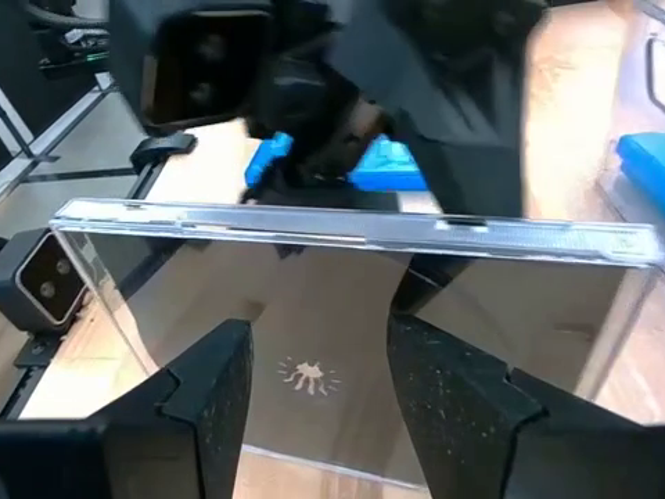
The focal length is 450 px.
**Side of the case seen at (532, 286) with respect to the end effector: left or right?**
right

